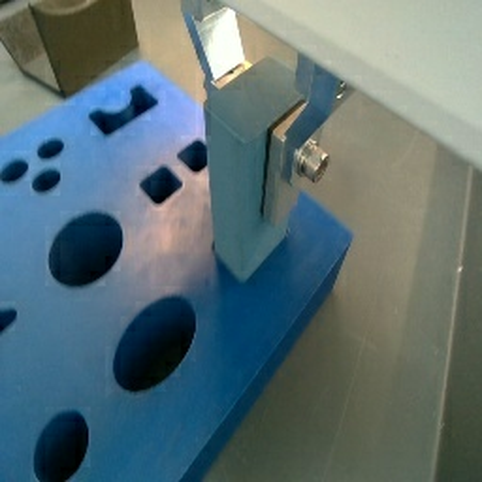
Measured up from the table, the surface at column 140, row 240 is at 0.050 metres.
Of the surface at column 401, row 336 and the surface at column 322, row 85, the surface at column 322, row 85 is higher.
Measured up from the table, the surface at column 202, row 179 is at 0.050 metres.
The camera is 0.192 metres above the table.
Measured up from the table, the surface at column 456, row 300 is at 0.000 metres.
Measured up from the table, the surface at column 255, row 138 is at 0.122 metres.
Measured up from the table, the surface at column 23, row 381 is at 0.050 metres.
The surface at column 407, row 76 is 0.161 metres above the table.
